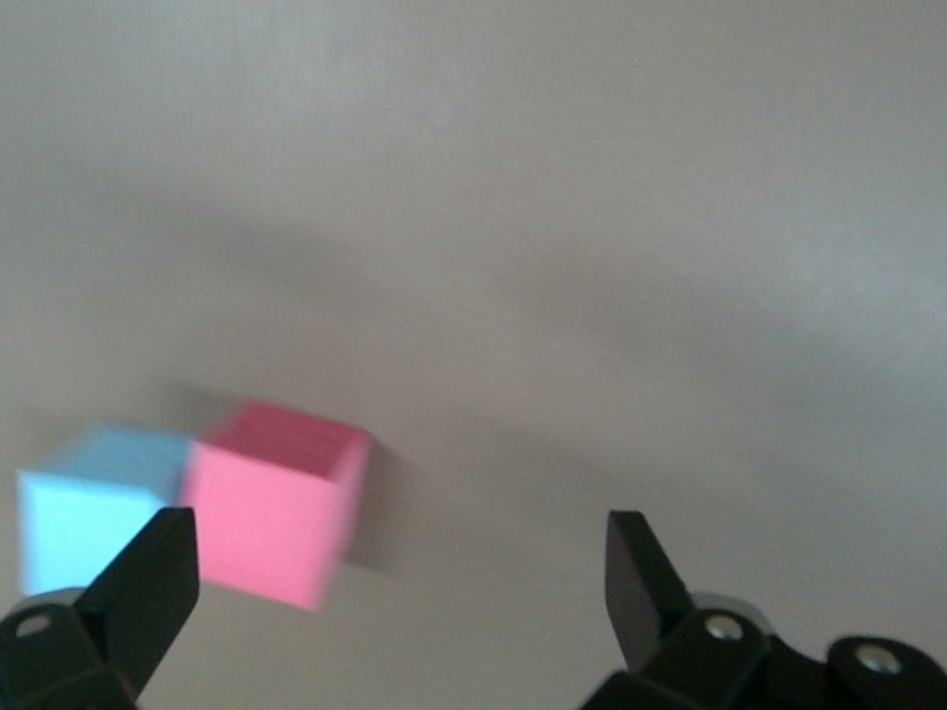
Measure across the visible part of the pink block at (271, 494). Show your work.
True size ~ 8.0 cm
Endpoints: (245, 590), (294, 411)
Size in the image = sqrt((294 - 245)**2 + (590 - 411)**2) = 186 px
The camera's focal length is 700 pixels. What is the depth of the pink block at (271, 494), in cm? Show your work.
Distance from the camera = focal length * true size / size in the image = 700 * 8.0 / 186 = 30.1 cm
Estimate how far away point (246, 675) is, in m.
0.370
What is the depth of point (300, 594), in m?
0.291
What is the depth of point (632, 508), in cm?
33.6
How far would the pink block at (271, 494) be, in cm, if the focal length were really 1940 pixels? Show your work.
Distance from the camera = focal length * true size / size in the image = 1940 * 8.0 / 186 = 83.4 cm
